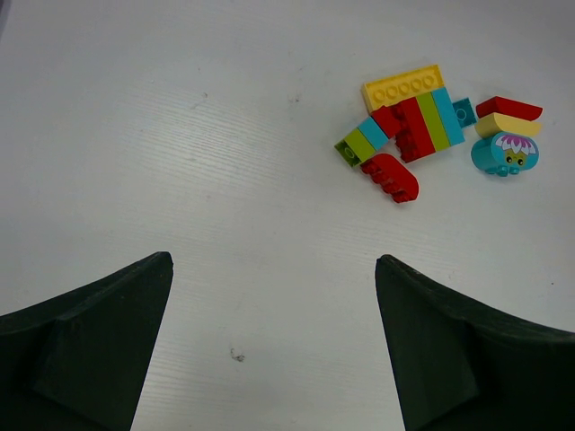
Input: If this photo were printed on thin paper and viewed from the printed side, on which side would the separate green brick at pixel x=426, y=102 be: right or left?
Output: right
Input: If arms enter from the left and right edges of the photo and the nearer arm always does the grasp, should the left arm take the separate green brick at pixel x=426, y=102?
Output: no
